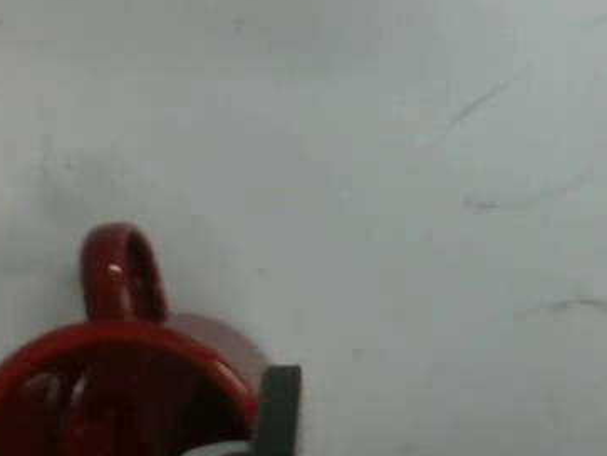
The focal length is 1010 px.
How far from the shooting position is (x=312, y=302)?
0.387 meters

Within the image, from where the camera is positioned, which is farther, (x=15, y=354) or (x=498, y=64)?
(x=498, y=64)

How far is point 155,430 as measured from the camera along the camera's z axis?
15.25 inches

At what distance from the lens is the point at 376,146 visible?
0.384 m

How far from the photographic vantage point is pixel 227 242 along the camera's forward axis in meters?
0.389

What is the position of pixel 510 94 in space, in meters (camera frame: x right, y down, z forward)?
(0.078, -0.051, 0.380)

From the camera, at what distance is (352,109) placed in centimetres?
38.4

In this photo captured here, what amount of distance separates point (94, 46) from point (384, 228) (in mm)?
130

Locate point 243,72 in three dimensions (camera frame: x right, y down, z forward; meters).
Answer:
(-0.023, -0.059, 0.386)

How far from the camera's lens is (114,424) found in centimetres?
38.9

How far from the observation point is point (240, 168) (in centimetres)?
38.8

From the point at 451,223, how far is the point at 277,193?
6.7cm

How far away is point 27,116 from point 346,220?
127 millimetres

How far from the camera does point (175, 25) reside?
1.271 feet

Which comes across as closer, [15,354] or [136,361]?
[15,354]

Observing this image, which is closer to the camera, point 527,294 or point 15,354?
point 15,354

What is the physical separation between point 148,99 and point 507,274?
15.2cm

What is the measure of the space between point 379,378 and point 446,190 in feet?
0.250

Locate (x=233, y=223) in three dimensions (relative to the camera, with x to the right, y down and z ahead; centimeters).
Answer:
(-2.7, -0.2, 38.9)

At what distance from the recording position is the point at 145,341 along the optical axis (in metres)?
0.307

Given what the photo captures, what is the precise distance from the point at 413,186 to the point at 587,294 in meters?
0.077
